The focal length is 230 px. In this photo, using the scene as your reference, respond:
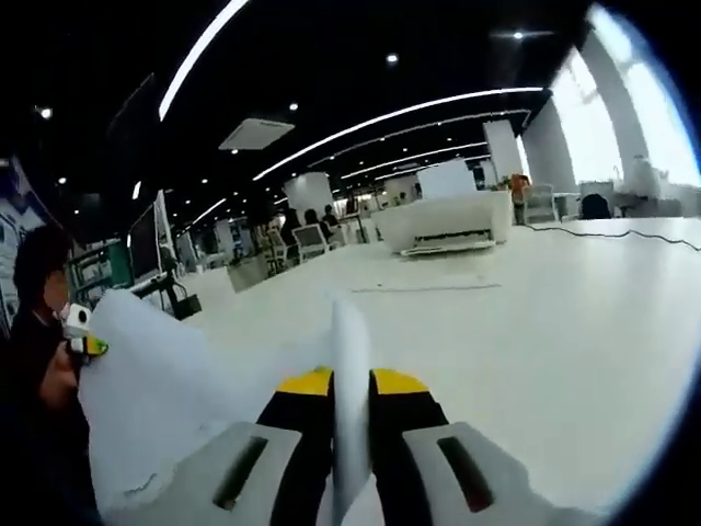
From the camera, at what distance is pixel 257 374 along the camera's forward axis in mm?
250

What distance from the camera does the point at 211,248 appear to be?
196.21 inches

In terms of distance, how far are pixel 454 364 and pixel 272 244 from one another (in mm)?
4151

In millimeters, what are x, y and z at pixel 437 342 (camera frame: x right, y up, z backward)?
(97, -86, -236)

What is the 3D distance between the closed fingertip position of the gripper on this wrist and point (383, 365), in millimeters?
112

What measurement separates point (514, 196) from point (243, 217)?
5.425m

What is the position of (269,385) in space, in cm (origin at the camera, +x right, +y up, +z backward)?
(-9.2, -13.5, -22.6)

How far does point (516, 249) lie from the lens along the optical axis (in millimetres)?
453

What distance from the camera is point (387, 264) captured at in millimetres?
621

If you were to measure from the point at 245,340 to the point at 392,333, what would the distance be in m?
0.248

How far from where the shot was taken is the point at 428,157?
5304mm

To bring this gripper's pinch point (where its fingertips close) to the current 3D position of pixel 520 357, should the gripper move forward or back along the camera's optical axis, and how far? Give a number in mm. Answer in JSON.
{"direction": "forward", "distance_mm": 34}

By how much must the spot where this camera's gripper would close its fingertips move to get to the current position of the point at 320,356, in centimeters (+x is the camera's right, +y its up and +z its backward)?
(-4.9, -5.6, -14.0)

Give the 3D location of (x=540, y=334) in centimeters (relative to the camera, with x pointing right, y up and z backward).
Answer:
(20.2, -7.3, -17.6)

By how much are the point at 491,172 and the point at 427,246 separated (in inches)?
229.88

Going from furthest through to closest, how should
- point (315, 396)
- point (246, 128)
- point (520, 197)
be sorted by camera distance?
point (246, 128) > point (520, 197) > point (315, 396)

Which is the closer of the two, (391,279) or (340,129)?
(391,279)

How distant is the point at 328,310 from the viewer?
40.7 cm

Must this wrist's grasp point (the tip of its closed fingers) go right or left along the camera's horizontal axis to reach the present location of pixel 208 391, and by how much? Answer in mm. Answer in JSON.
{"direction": "left", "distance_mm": 190}

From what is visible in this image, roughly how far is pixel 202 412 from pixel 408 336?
26.1 centimetres

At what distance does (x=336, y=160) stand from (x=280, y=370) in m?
5.988

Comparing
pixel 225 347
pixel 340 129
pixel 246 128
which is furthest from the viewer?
pixel 340 129

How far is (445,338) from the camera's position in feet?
0.788

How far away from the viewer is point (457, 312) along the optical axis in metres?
0.284

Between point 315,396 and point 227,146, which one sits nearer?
point 315,396

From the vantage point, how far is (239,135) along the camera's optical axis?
2.693 m

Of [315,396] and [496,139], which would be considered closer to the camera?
[315,396]
